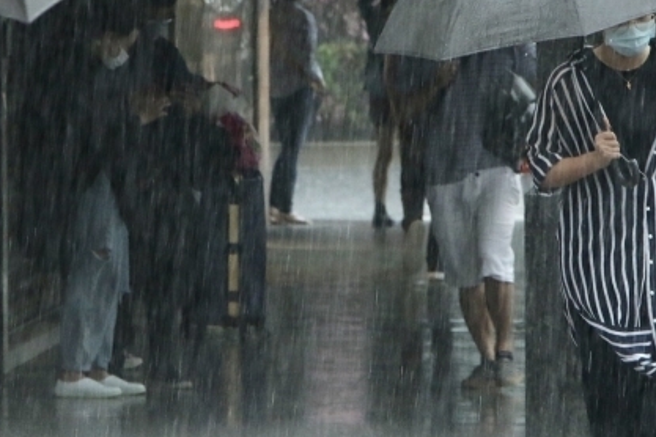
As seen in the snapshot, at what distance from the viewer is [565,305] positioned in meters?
13.9

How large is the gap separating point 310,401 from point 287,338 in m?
3.50

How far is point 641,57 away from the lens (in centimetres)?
1345

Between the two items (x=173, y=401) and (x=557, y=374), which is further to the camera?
(x=173, y=401)

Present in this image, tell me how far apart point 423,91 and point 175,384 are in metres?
3.01

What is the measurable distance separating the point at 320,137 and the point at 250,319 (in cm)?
2808

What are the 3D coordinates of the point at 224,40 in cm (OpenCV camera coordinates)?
(-61, -105, 2618)

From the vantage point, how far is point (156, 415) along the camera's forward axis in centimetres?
1808

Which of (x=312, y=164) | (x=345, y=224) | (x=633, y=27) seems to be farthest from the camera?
(x=312, y=164)

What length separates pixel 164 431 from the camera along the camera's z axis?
57.1 ft

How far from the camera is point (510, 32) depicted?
1287 cm

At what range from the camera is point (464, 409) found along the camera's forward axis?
18341mm

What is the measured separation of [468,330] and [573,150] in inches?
337

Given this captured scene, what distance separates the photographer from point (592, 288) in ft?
44.1

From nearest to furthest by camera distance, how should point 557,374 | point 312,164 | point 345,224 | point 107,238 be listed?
point 557,374 < point 107,238 < point 345,224 < point 312,164

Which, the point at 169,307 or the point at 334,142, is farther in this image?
the point at 334,142

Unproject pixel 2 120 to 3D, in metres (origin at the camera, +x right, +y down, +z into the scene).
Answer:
(-1.42, -0.43, 19.31)

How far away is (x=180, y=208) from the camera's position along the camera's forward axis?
64.0 ft

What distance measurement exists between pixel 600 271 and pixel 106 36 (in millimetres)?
5440

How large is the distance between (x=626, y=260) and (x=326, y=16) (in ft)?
128

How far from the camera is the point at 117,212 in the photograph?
18.6 metres

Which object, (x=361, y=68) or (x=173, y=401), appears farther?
(x=361, y=68)

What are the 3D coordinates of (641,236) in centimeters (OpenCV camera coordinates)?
(95, 5, 1342)
